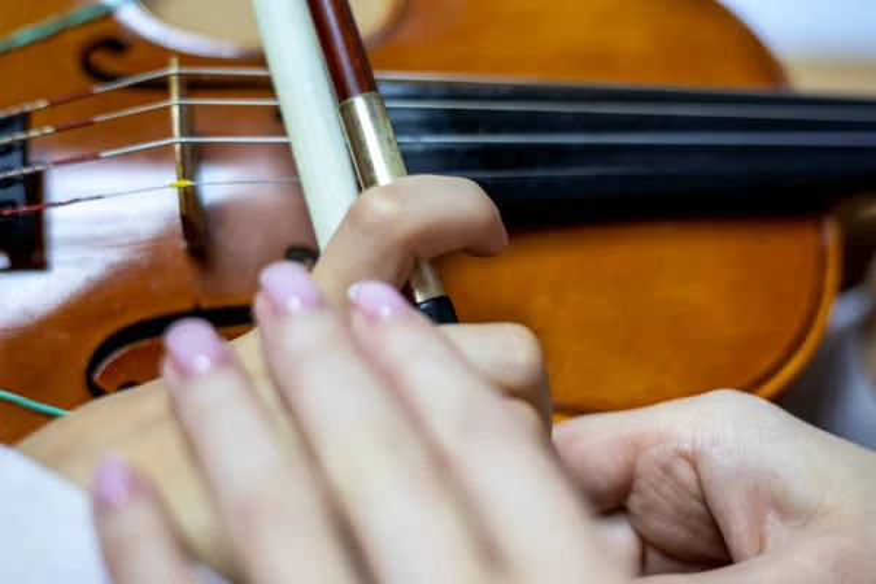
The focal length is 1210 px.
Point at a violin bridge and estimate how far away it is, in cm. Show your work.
Position in the image: (186, 168)
Opposite edges: (173, 57), (197, 256)
Apparent span = √((197 - 173)² + (256 - 57)²) = 200 px
True span ≈ 4.6 cm
Depth = focal length × true span / apparent span = 1210 × 4.6 / 200 = 27.8 cm
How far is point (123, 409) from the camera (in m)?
0.21
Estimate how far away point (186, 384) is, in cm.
18.5
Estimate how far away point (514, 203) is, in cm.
30.9
